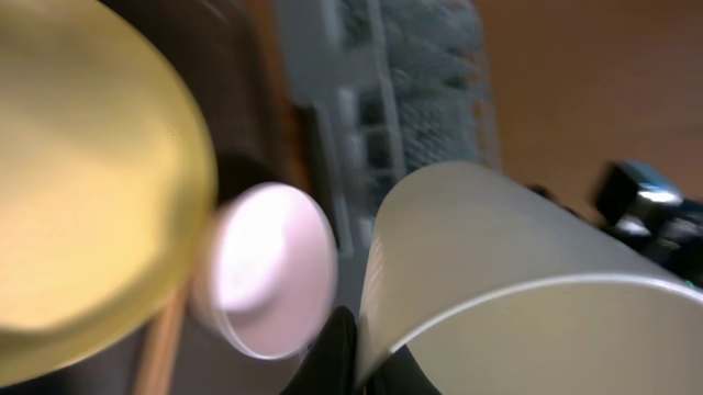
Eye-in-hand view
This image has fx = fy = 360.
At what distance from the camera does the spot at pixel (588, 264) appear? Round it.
~3 in
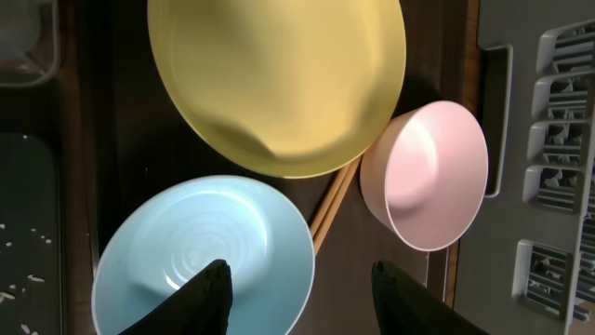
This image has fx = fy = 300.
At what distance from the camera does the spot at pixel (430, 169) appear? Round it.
~11 in
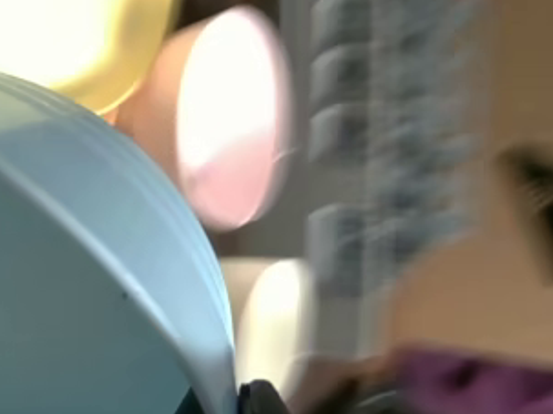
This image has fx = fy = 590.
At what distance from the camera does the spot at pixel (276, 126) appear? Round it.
~15 in
